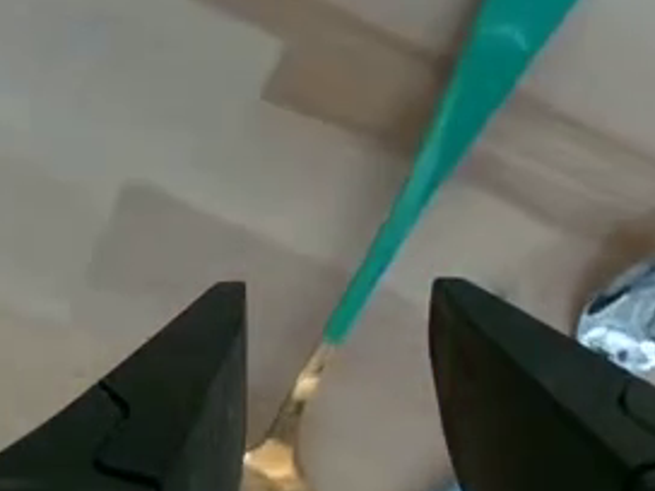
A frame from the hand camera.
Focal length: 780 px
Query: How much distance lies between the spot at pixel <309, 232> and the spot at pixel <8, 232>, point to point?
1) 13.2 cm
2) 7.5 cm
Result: 2) 7.5 cm
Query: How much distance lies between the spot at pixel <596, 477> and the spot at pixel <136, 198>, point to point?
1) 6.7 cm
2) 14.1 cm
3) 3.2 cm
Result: 2) 14.1 cm
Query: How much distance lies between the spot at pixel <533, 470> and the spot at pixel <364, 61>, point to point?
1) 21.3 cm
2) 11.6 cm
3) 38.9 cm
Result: 2) 11.6 cm
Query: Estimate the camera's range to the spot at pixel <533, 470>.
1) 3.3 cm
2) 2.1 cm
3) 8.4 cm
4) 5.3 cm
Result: 3) 8.4 cm
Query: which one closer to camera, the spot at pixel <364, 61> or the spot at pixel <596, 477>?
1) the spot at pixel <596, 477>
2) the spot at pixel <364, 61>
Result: 1) the spot at pixel <596, 477>
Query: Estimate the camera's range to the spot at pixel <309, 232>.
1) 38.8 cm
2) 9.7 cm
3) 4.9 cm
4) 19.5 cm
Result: 4) 19.5 cm
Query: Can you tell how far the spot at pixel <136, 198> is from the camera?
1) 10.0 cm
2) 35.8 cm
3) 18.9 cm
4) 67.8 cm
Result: 3) 18.9 cm
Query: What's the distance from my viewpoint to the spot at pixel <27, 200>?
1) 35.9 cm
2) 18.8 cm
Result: 2) 18.8 cm
